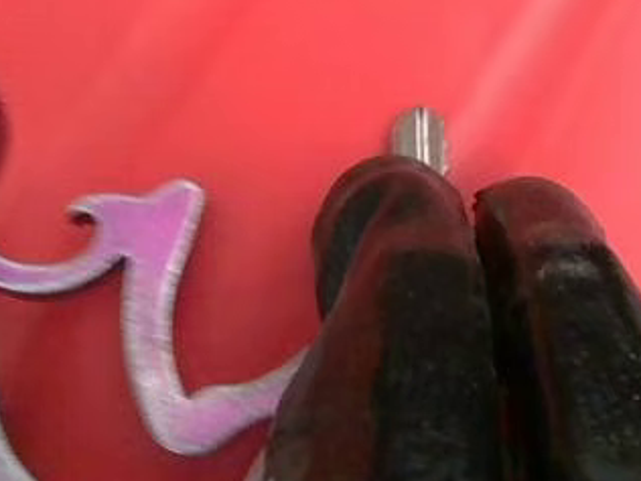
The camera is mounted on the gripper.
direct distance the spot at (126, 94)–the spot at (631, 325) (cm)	8.2
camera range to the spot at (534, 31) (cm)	11.9
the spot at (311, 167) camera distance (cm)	11.5
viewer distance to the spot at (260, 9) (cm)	12.1
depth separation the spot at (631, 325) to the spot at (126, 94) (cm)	5.7
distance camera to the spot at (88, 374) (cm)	10.6
